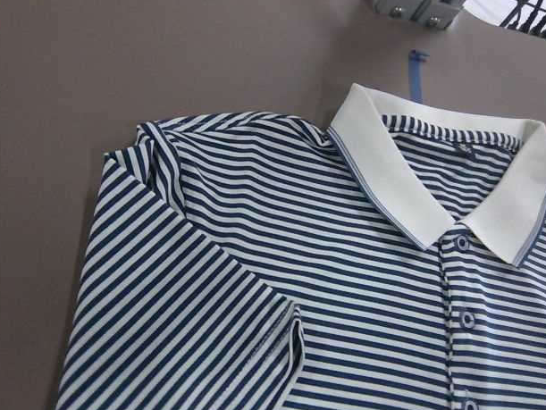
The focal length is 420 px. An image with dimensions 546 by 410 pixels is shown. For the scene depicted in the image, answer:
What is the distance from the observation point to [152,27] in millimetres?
272

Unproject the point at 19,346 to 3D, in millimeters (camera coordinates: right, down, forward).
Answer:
(-117, 65, 191)

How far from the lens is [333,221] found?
25.8cm

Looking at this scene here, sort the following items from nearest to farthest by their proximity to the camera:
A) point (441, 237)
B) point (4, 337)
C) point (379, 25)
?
point (4, 337) < point (441, 237) < point (379, 25)

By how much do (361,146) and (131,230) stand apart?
15.0 cm

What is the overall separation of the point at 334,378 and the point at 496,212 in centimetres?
16.3

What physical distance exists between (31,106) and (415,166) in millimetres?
245

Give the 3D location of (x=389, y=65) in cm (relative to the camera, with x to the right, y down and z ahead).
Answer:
(8.9, -10.7, 32.1)

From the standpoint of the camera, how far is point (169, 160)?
0.741 feet

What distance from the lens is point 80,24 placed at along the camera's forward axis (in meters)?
0.258

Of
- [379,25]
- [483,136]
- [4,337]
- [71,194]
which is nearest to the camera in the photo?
[4,337]

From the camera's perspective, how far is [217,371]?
204 millimetres

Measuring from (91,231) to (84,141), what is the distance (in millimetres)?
59

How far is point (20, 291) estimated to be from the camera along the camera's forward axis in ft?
0.651

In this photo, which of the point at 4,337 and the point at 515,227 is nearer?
the point at 4,337

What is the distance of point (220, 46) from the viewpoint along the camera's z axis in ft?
0.926

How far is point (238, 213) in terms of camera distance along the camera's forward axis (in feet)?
0.785

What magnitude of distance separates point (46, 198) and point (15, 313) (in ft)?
0.193

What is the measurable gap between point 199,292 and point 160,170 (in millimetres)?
69

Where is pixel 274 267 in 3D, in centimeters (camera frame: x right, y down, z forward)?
(0.1, 3.6, 23.6)

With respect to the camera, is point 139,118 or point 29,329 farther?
point 139,118

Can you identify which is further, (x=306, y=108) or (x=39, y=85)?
(x=306, y=108)

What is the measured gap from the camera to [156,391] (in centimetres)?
19.3
